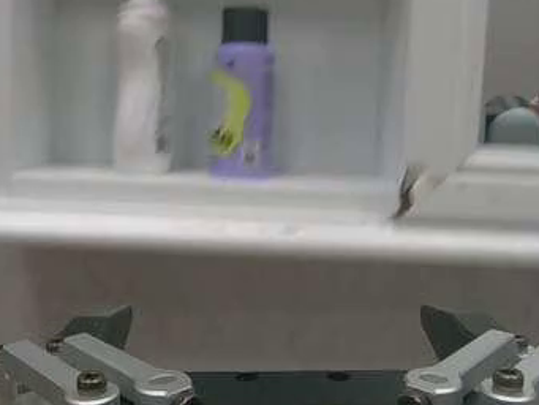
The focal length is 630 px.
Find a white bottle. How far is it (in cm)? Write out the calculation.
Position in the image: (143, 19)
Opposite edges: (119, 69), (168, 69)
Apparent size = 168 − 119 = 49 px
Actual size ≈ 3.4 cm
Depth = focal length × actual size ÷ apparent size = 630 × 3.4 ÷ 49 = 43.7 cm
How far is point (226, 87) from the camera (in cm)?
43.3
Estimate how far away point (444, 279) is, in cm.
51.7
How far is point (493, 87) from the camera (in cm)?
42.2
